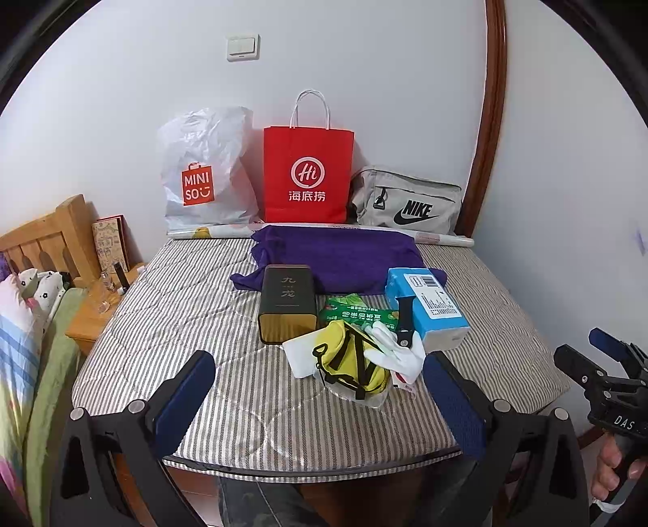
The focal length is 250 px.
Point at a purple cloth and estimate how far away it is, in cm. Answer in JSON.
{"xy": [347, 260], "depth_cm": 55.1}
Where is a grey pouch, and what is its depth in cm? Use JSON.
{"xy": [388, 198], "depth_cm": 64.2}
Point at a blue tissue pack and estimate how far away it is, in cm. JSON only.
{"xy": [442, 324], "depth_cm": 32.8}
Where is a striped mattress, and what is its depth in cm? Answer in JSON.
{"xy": [262, 425], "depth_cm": 25.4}
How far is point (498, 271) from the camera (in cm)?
69.5
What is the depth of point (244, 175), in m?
0.575
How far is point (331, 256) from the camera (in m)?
0.561
